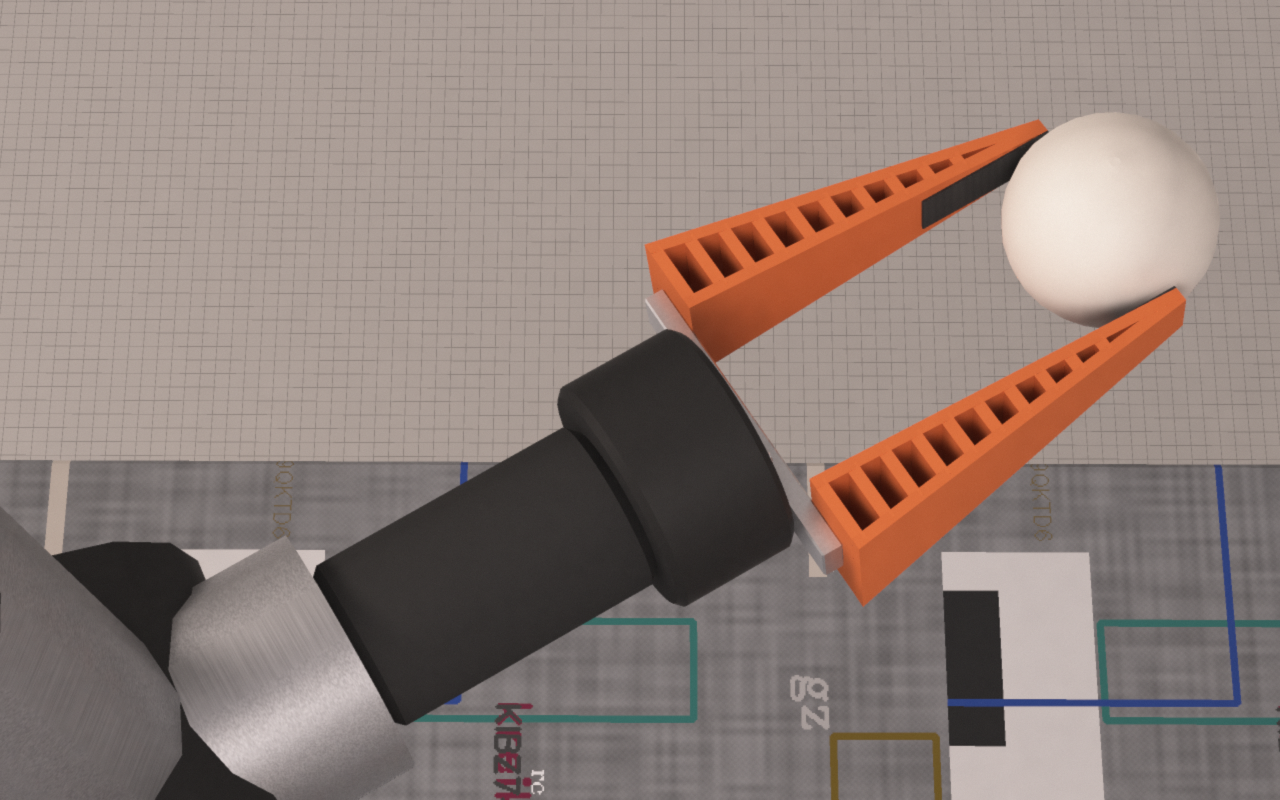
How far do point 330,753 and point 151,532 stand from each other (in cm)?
33.3

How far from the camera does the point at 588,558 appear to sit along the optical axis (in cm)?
69.3

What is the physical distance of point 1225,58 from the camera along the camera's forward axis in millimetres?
1771

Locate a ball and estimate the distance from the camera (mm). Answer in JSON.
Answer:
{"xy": [1109, 217], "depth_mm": 714}

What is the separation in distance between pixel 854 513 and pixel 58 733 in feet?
0.699

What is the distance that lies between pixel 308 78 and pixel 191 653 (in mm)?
1126

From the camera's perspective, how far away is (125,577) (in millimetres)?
678

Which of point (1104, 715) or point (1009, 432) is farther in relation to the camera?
point (1104, 715)

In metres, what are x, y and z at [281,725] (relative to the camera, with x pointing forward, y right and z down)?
(0.669, -0.085, 0.077)

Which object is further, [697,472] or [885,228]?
[885,228]

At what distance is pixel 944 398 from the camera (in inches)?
66.20

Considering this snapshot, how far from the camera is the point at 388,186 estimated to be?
1.734 meters

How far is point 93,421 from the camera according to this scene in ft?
5.491

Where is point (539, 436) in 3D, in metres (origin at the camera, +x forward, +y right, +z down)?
(1.671, -0.060, 0.022)

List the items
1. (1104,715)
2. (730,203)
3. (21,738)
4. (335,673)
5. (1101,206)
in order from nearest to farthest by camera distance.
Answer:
(21,738)
(335,673)
(1101,206)
(1104,715)
(730,203)

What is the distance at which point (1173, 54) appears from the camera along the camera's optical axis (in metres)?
1.772

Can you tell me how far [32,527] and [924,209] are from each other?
1.284 ft

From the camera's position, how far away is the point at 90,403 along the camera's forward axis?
1.678 metres
